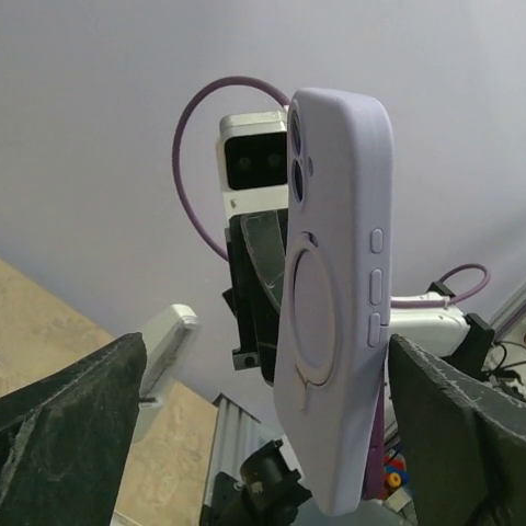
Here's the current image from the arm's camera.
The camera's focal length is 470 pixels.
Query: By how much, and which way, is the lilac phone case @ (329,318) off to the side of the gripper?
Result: 2.0 centimeters right
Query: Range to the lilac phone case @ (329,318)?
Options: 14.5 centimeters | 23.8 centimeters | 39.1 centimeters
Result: 14.5 centimeters
